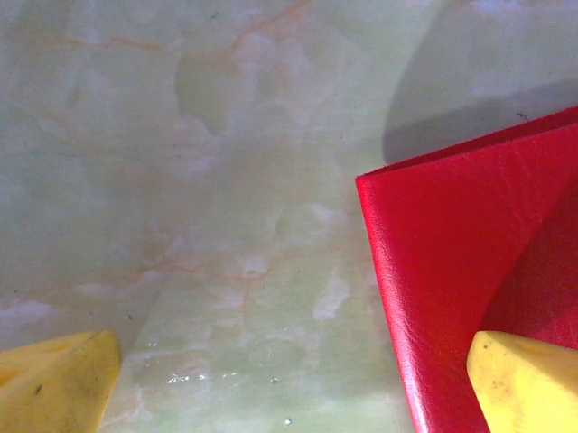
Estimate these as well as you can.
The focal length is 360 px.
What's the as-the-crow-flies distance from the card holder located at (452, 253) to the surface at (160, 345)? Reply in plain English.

I get 8.1 cm.

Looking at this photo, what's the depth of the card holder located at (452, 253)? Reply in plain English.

Somewhere near 8.8 cm.

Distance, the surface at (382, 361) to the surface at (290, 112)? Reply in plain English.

About 7.7 cm.

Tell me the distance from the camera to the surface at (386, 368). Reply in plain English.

Around 10.6 cm.

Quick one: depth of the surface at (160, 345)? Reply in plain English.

About 9.6 cm from the camera.

